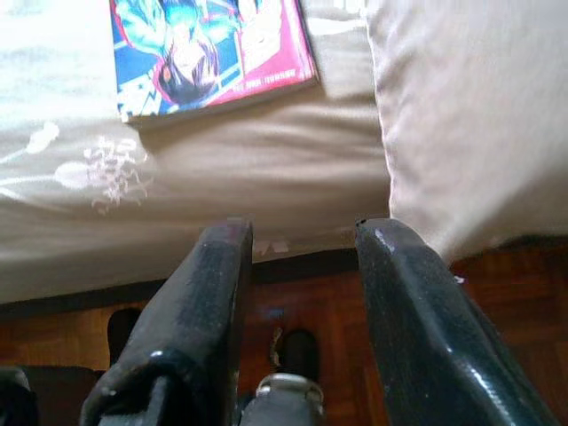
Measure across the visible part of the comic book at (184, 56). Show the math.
True size: about 16.4 cm
Opposite edges: (115, 62), (309, 47)
Apparent size = sqrt((309 - 115)^2 + (62 - 47)^2) = 195 px
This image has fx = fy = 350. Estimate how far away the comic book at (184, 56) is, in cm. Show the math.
Depth = focal length * true size / apparent size = 350 * 16.4 / 195 = 29.4 cm
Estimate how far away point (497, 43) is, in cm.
19.2
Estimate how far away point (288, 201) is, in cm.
31.0
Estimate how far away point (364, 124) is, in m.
0.281
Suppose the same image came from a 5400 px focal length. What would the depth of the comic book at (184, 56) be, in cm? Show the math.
Depth = focal length * true size / apparent size = 5400 * 16.4 / 195 = 454.2 cm
